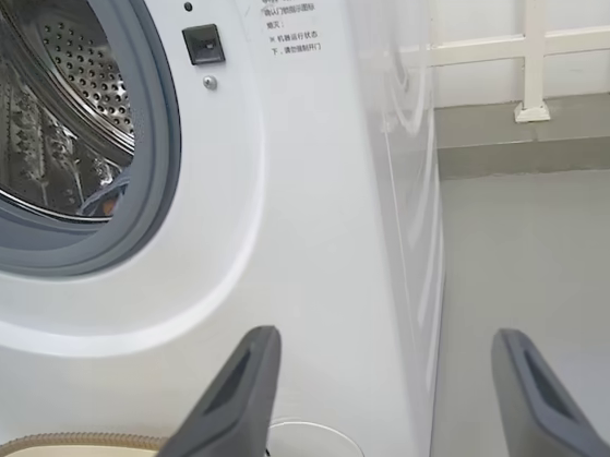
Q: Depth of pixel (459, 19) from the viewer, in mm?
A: 1039
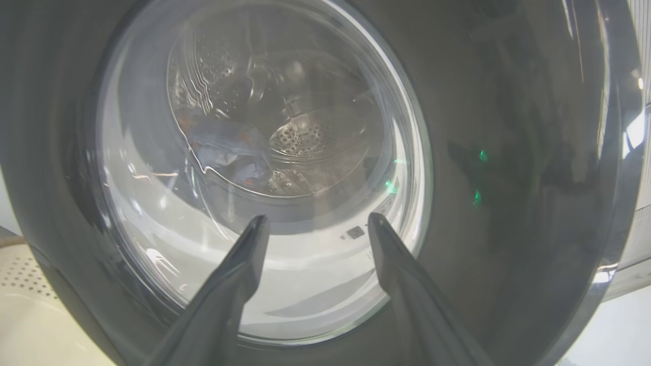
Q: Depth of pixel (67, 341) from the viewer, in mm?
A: 360
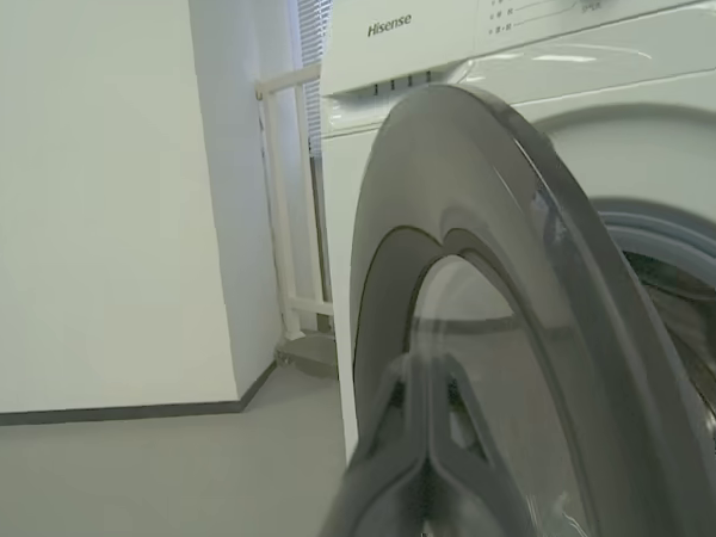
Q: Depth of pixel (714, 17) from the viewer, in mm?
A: 283
